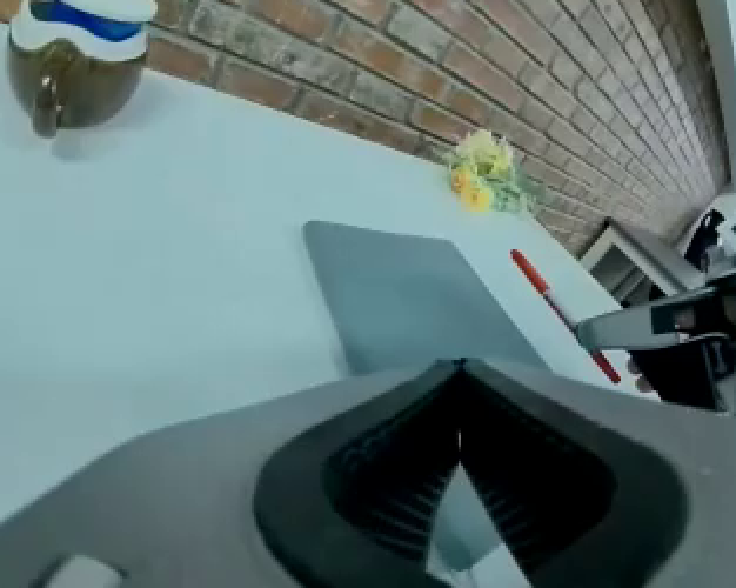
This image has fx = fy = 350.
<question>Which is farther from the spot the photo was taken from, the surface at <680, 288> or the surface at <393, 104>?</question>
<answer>The surface at <680, 288> is the more distant one.</answer>
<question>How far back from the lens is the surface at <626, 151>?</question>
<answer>Estimated at 89.8 centimeters.</answer>
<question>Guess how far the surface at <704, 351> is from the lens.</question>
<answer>Depth: 18.9 centimeters.</answer>
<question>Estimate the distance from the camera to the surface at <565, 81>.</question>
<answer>Roughly 59.7 centimeters from the viewpoint.</answer>
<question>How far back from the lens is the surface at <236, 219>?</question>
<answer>I'd say 24.0 centimeters.</answer>
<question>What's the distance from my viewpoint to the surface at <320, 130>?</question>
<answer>Depth: 40.9 centimeters.</answer>
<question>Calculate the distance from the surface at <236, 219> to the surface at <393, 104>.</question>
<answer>My estimate is 41.6 centimeters.</answer>
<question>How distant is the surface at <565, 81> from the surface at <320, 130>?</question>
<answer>Somewhere around 58.3 centimeters.</answer>
